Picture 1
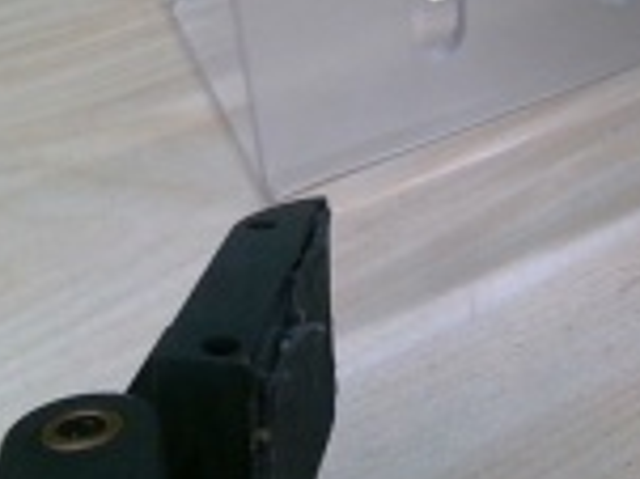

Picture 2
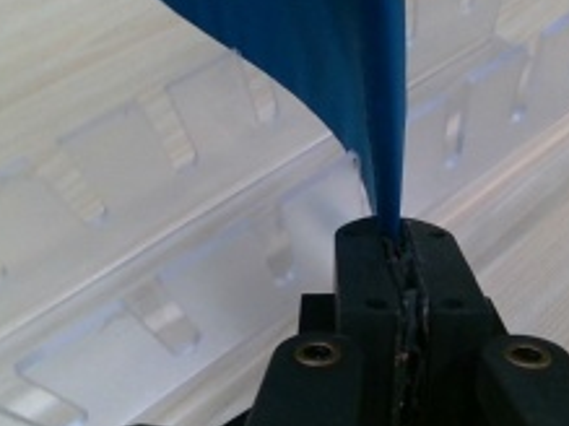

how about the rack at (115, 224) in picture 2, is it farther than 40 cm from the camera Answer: no
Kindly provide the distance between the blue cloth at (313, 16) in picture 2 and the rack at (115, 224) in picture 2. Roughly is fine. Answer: 13 cm
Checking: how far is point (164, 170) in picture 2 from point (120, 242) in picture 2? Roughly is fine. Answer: 3 cm
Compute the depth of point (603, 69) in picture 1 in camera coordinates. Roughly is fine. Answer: 19 cm
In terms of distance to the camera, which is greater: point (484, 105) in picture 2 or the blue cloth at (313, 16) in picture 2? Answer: point (484, 105) in picture 2
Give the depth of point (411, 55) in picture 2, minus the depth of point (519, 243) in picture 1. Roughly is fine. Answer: 9 cm
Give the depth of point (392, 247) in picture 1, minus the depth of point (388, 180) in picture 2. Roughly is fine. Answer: 8 cm
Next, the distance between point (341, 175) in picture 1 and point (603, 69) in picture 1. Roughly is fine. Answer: 6 cm
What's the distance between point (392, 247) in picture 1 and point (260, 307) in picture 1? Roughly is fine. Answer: 10 cm
